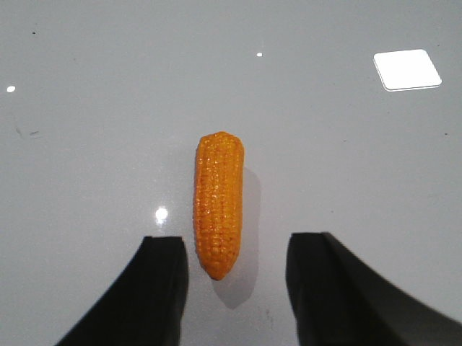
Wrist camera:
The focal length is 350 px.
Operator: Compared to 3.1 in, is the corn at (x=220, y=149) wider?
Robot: Nope
